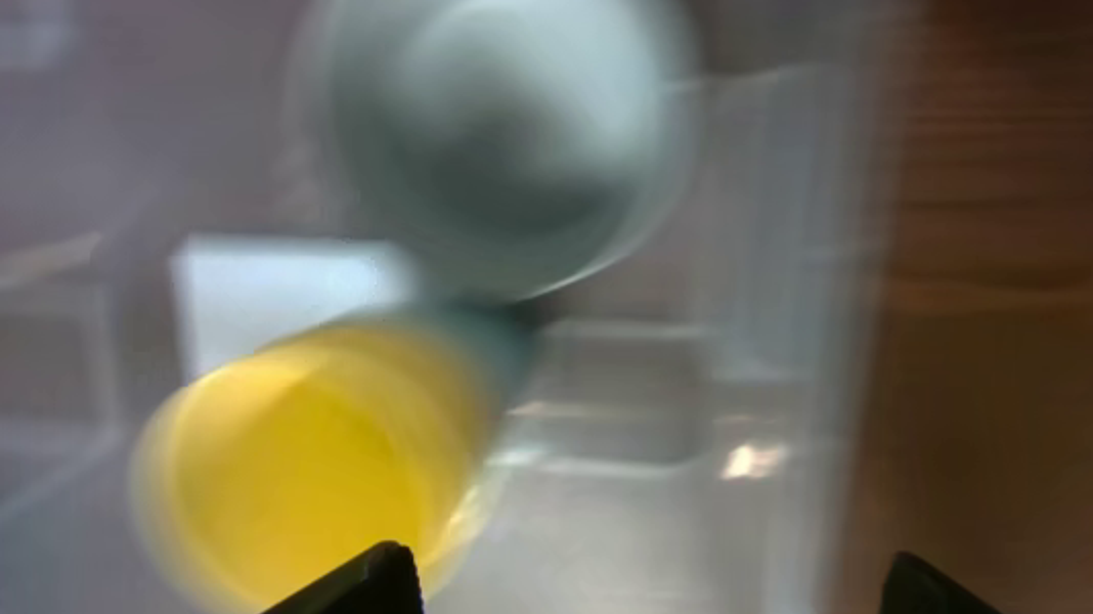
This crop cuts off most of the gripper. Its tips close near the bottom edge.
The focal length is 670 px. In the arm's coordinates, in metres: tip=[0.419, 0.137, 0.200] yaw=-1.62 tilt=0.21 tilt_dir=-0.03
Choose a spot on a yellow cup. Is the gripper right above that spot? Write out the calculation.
Yellow cup: pixel (312, 451)
Going straight down, the gripper lands at: (644, 338)
Error right in the picture: about -0.089 m
Error up in the picture: about -0.008 m
Picture right, in the arm's axes = (cos(yaw), sin(yaw)) = (cos(-1.62), sin(-1.62)) = (-0.049, -0.999)
Picture up, in the arm's axes = (-sin(yaw), cos(yaw)) = (0.999, -0.049)
Move = error right * picture right + error up * picture up = -0.089 * (-0.049, -0.999) + (-0.008) * (0.999, -0.049) = (-0.004, 0.089) m
New position = tip + move = (0.419, 0.137) + (-0.004, 0.089) = (0.415, 0.226) m
Length of the move = sqrt((-0.004)^2 + 0.089^2) = 0.089 m
Lined up (within 0.02 m)? 0.089 >= 0.02, so no
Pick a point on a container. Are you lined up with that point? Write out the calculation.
Container: pixel (627, 606)
Going straight down, the gripper lands at: (644, 338)
Error right in the picture: about -0.008 m
Error up in the picture: about -0.141 m
Picture right, in the arm's axes = (cos(yaw), sin(yaw)) = (cos(-1.62), sin(-1.62)) = (-0.049, -0.999)
Picture up, in the arm's axes = (-sin(yaw), cos(yaw)) = (0.999, -0.049)
Move = error right * picture right + error up * picture up = -0.008 * (-0.049, -0.999) + (-0.141) * (0.999, -0.049) = (-0.140, 0.015) m
New position = tip + move = (0.419, 0.137) + (-0.140, 0.015) = (0.279, 0.152) m
Length of the move = sqrt((-0.140)^2 + 0.015^2) = 0.141 m
Lined up (within 0.02 m)? 0.141 >= 0.02, so no
